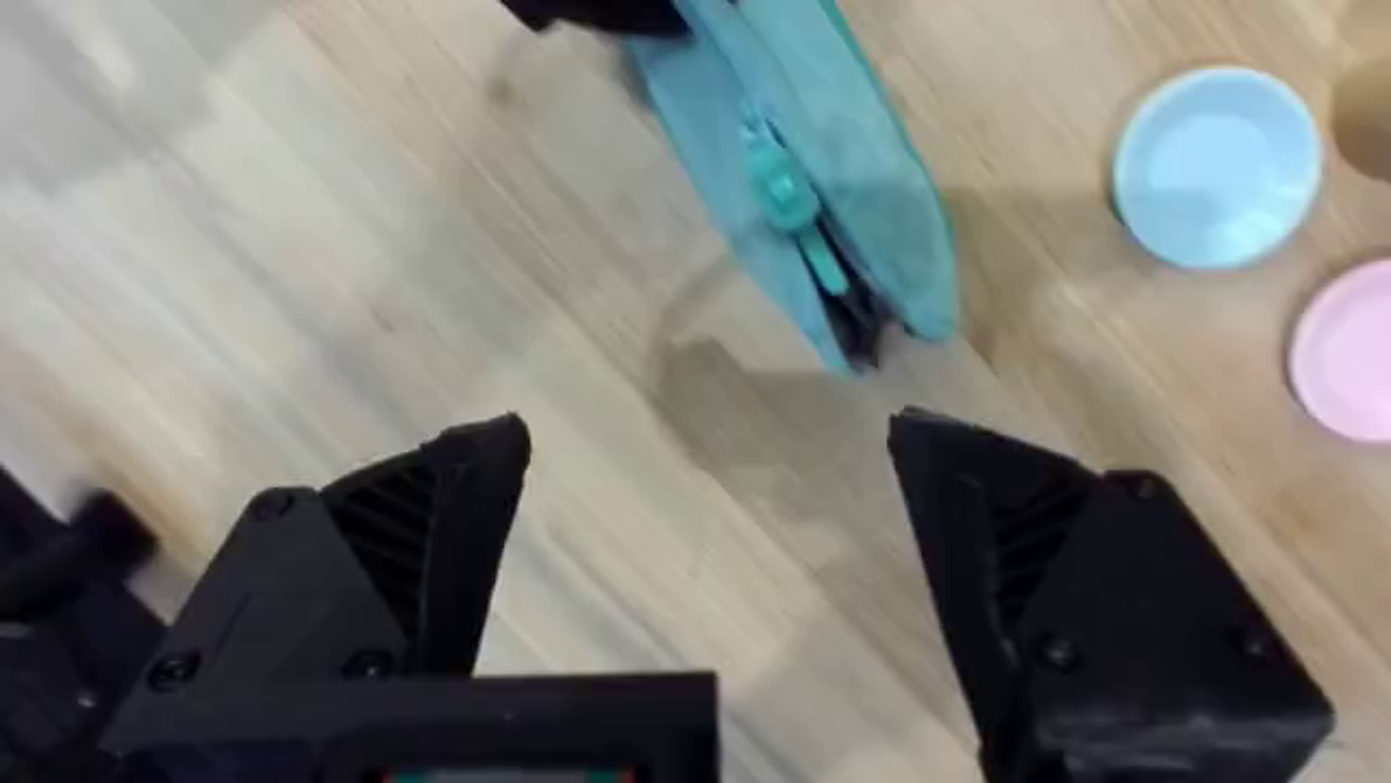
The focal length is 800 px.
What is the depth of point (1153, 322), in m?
0.358
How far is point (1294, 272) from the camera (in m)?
0.346
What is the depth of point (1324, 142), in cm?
33.4
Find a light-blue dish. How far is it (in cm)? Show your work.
Pixel: (1220, 153)
Opposite edges: (1113, 168), (1320, 168)
Size in pixels = 1320 - 1113 = 207 px
True size ≈ 8.0 cm
Distance = focal length * true size / size in pixels = 800 * 8.0 / 207 = 30.9 cm
